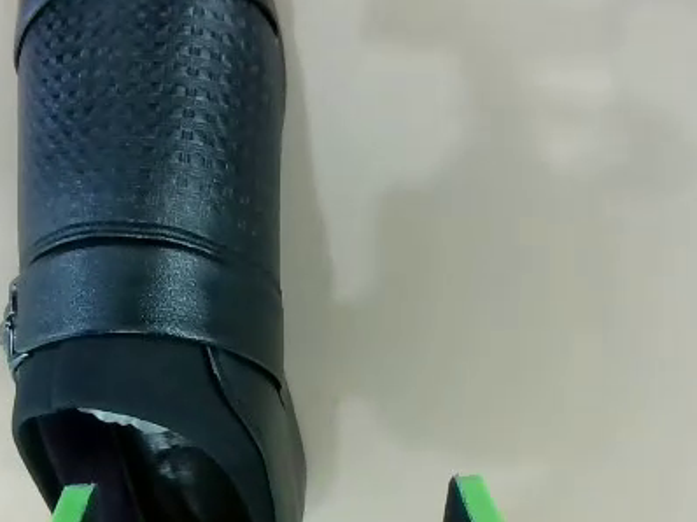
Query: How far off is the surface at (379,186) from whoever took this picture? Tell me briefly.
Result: Along the camera's viewing axis, the surface at (379,186) is 209 millimetres out.
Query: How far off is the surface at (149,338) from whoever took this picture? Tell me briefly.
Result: Along the camera's viewing axis, the surface at (149,338) is 136 millimetres out.
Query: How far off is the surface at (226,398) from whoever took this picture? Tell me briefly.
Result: Along the camera's viewing axis, the surface at (226,398) is 139 millimetres out.
